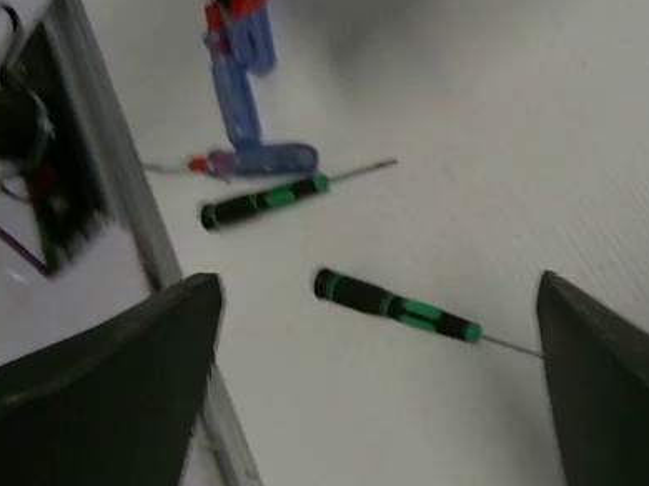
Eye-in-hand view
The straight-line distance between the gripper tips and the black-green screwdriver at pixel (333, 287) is 21 cm.
